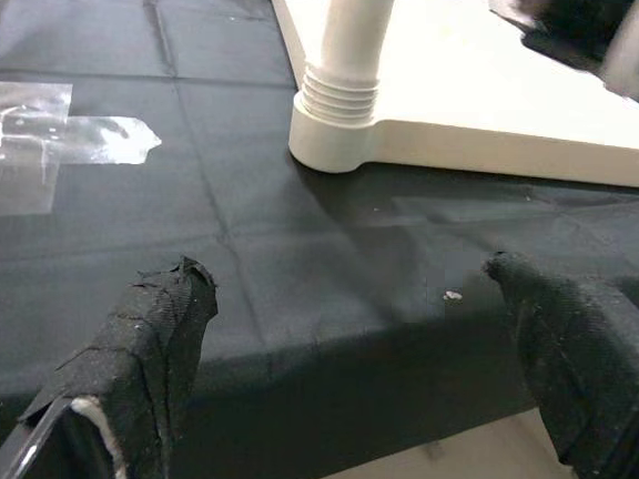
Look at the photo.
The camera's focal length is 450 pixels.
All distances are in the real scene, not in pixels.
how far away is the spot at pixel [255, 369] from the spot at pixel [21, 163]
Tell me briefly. Roughly 16.7cm in a straight line.
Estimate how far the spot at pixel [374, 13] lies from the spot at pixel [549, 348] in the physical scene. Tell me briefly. I get 22.1cm.
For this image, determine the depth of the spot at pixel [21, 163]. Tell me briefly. That's 23.5cm.
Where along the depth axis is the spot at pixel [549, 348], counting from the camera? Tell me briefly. 8.1cm, roughly.
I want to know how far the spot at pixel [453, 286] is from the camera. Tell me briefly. 23.0cm from the camera.
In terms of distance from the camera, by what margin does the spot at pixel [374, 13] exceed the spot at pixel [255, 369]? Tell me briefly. Around 6.4cm, I think.
